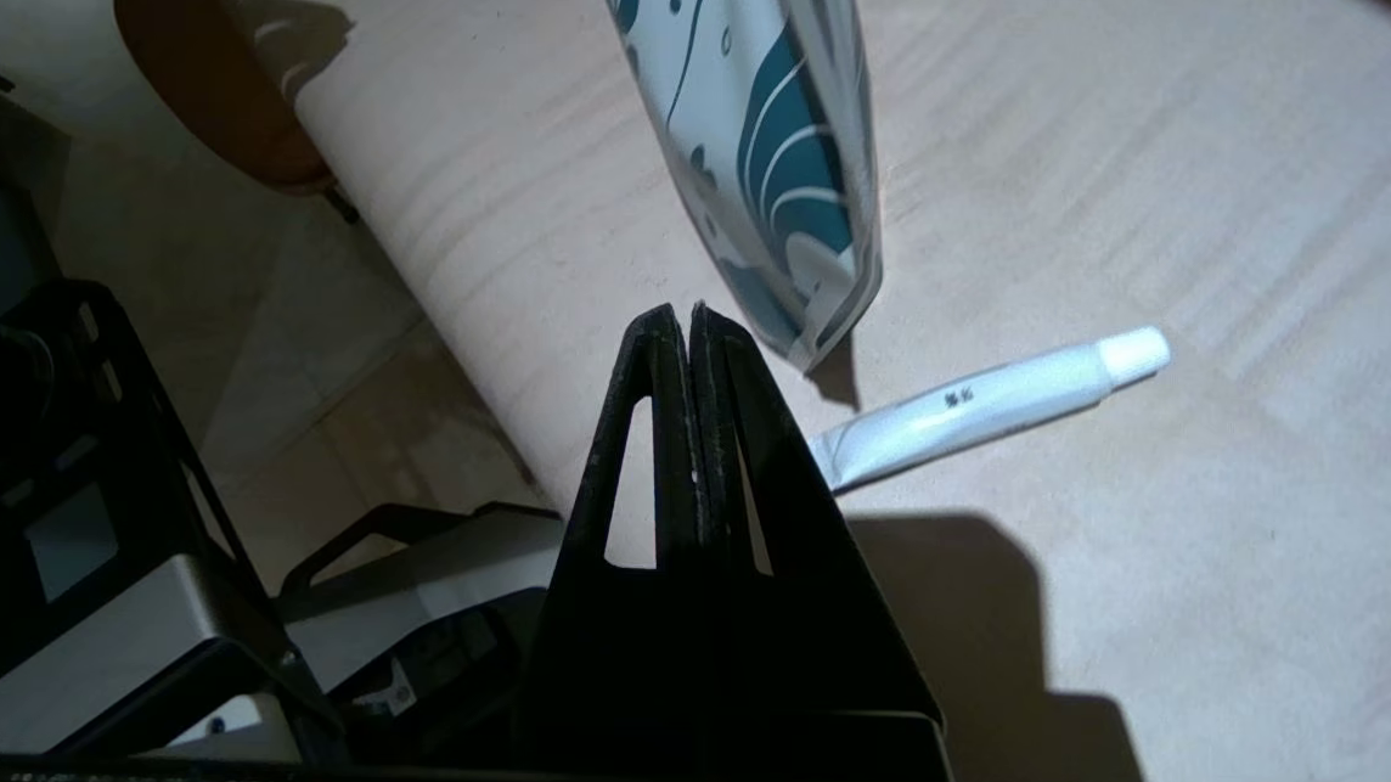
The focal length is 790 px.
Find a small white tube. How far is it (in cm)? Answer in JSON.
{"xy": [979, 404], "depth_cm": 15.4}
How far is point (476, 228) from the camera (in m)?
0.217
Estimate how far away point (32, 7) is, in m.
1.571
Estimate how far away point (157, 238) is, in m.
1.281
